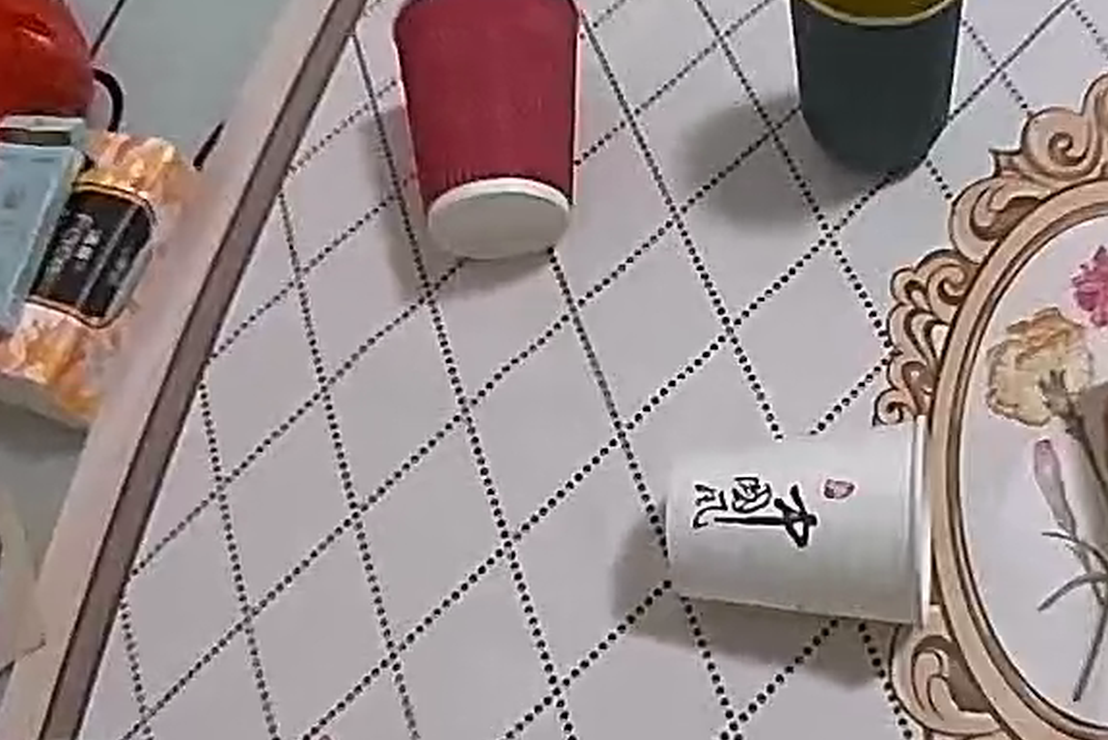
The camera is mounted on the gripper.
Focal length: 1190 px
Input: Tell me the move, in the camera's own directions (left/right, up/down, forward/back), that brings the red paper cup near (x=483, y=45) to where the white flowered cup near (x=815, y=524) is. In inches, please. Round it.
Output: right: 5 inches, down: 8 inches, back: 4 inches
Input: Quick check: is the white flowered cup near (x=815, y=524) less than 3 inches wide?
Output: yes
